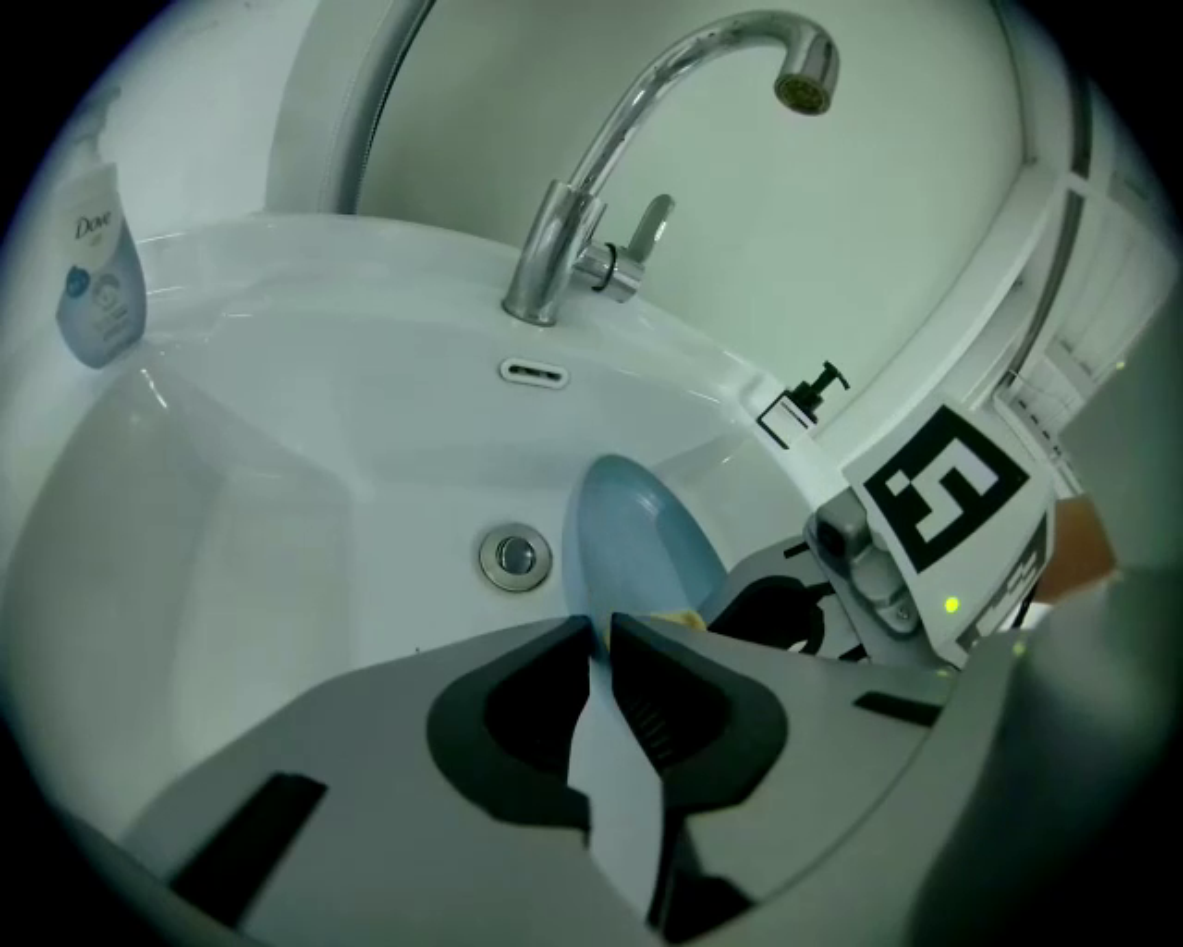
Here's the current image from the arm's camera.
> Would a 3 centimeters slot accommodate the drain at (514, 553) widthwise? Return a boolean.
false
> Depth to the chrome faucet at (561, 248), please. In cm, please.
~16.8 centimeters
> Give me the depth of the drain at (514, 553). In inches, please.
~9.1 inches
